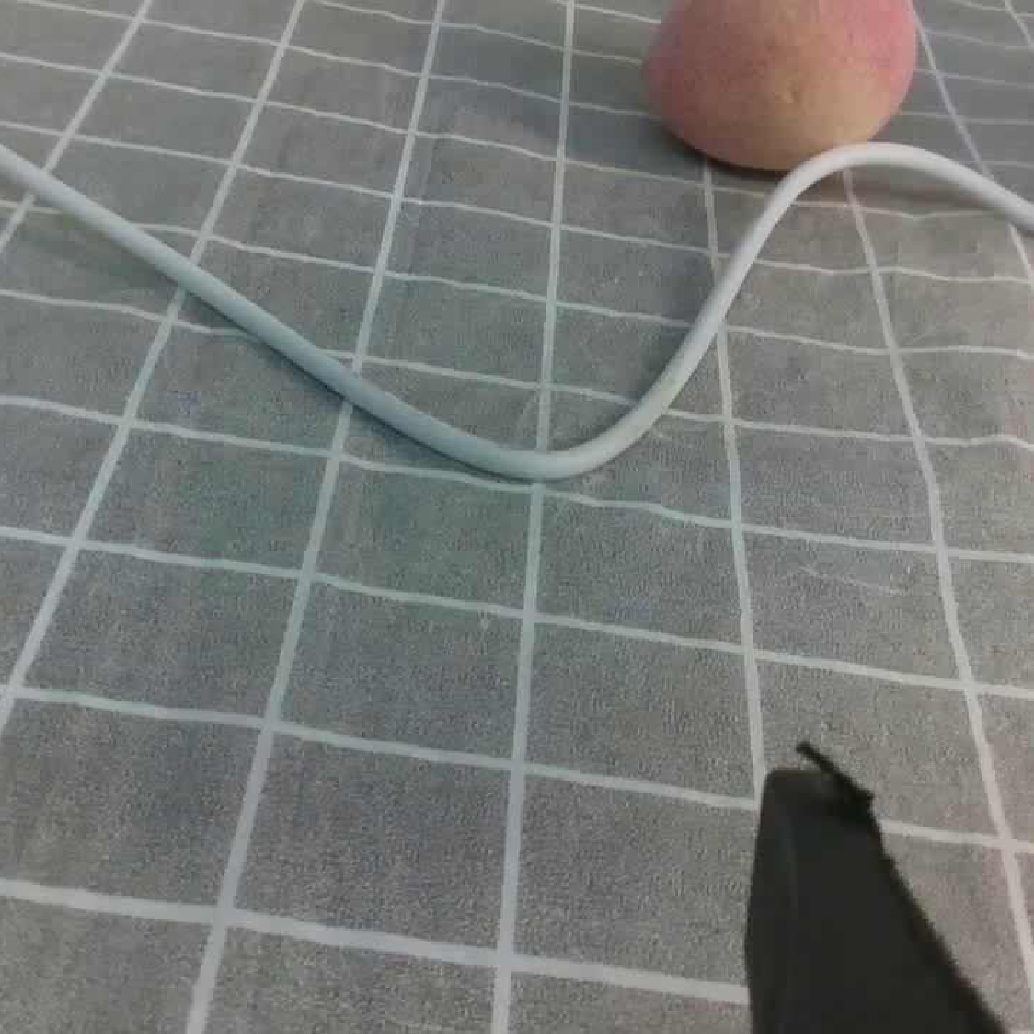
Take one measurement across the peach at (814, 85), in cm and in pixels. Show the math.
Real span ≈ 7.7 cm
Opposite edges: (646, 85), (908, 85)
Apparent span = 908 - 646 = 262 px
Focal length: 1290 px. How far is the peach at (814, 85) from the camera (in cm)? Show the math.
Distance from the camera = focal length * real span / apparent span = 1290 * 7.7 / 262 = 37.9 cm
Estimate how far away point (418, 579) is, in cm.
25.6
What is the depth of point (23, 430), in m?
0.260
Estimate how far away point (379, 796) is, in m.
0.220
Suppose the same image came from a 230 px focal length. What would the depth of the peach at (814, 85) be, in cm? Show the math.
Distance from the camera = focal length * real span / apparent span = 230 * 7.7 / 262 = 6.8 cm
